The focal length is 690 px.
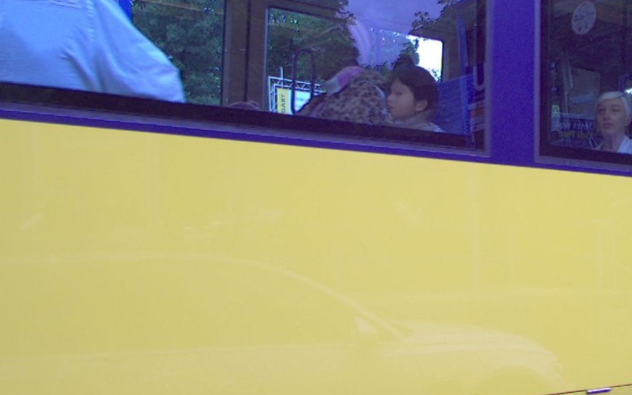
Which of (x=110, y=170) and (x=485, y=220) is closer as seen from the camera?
(x=110, y=170)

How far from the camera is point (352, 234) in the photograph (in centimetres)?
190

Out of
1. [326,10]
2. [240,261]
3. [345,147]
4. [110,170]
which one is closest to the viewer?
[110,170]

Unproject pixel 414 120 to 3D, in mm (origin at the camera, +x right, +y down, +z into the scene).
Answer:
(321, -241, 2235)

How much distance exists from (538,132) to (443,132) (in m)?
0.31

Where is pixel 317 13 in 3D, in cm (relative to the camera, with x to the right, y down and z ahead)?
(1, -65, 260)

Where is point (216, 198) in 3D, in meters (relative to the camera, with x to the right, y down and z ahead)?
(-0.25, 0.00, 1.77)

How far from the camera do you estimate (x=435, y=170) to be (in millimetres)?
2053

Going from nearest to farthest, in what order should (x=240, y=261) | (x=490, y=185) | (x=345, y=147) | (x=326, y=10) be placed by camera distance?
(x=240, y=261) < (x=345, y=147) < (x=490, y=185) < (x=326, y=10)

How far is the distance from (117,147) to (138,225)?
17 cm

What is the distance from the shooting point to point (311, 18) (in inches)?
99.2

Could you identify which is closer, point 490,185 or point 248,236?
point 248,236

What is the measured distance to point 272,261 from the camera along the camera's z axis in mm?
1737

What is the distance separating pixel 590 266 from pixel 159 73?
156 centimetres

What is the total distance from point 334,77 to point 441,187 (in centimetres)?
76

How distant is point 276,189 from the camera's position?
5.92 ft

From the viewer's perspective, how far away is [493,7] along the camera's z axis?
215 centimetres

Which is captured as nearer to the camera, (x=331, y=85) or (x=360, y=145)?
(x=360, y=145)

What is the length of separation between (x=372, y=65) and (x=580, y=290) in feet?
3.38

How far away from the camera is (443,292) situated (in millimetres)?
2031

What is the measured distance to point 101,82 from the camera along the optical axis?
1.66 metres

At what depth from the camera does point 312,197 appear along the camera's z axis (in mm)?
1884

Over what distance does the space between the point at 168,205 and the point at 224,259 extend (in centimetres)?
23
